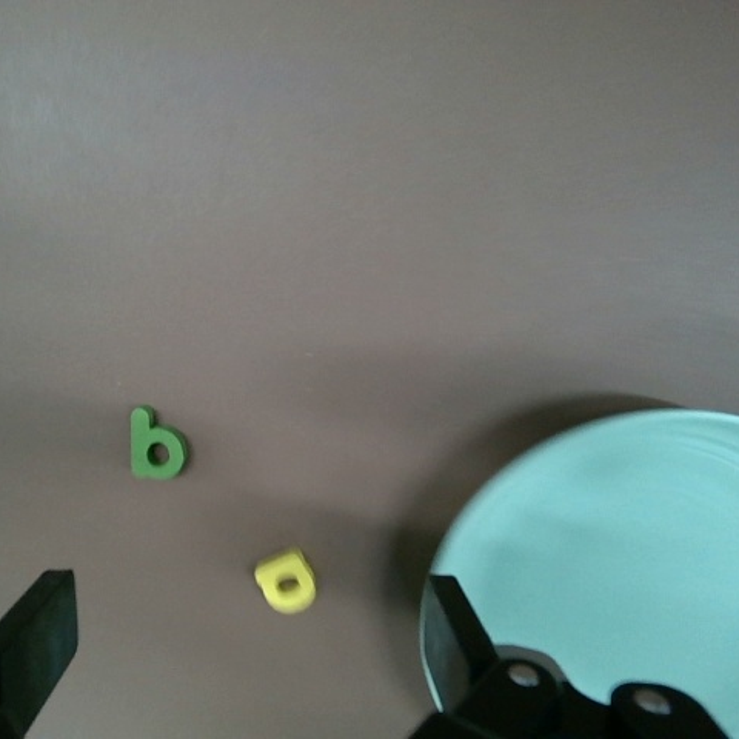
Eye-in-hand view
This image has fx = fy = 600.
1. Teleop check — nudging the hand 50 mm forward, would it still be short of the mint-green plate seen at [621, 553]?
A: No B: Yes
B
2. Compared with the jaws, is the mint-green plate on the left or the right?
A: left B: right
B
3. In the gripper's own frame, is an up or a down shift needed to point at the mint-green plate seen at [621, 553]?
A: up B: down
B
